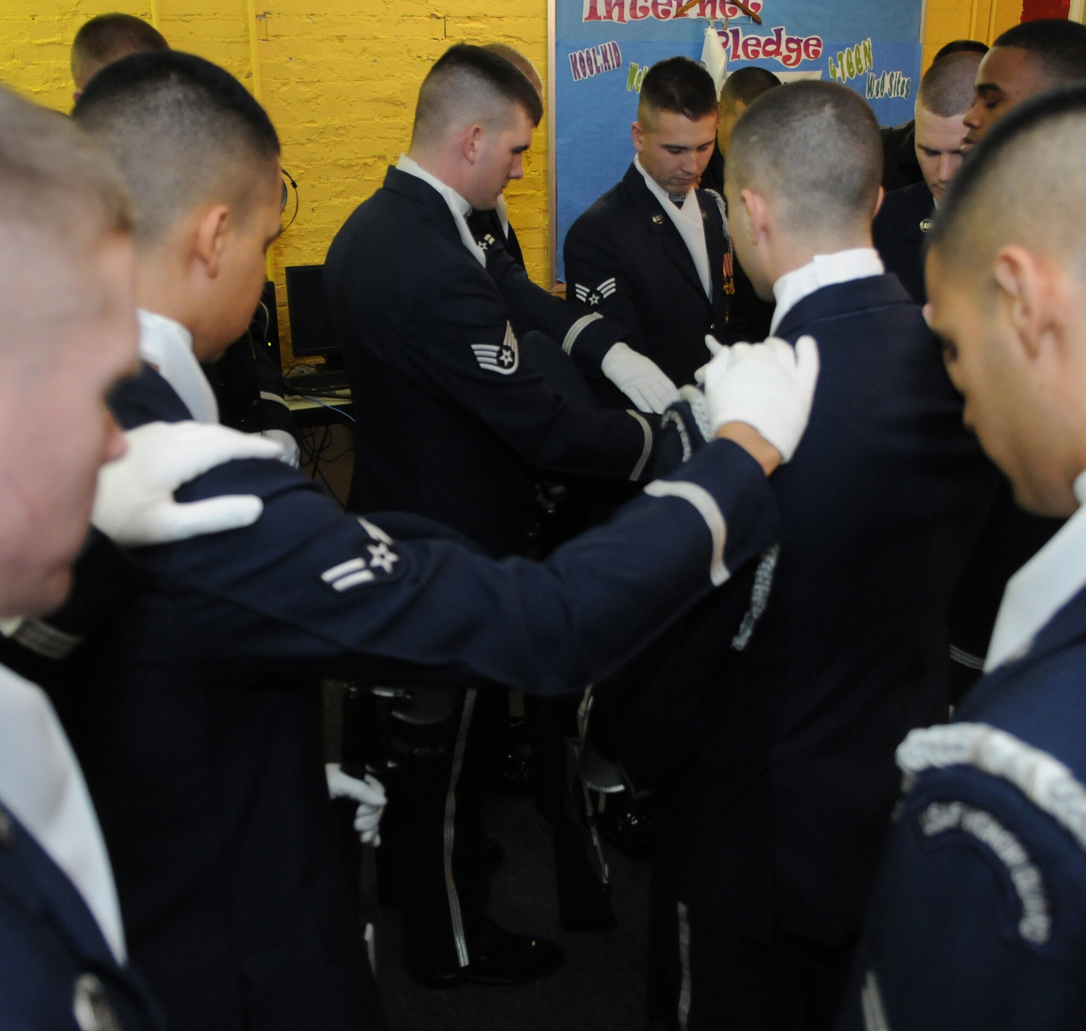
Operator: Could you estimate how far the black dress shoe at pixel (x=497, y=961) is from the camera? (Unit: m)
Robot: roughly 2.65 meters
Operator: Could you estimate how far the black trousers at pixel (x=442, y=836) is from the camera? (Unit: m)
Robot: roughly 2.58 meters
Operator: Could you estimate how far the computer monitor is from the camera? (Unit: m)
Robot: roughly 4.36 meters
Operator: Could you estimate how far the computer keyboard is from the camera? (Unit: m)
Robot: roughly 4.27 meters
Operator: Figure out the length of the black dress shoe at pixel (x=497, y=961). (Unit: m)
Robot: roughly 0.27 meters
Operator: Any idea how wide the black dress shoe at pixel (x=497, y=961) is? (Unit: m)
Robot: roughly 0.11 meters
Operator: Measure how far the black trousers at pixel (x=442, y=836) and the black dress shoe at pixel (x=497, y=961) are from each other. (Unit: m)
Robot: roughly 0.26 meters
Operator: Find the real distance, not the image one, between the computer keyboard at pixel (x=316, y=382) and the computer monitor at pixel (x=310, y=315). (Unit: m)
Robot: roughly 0.22 meters
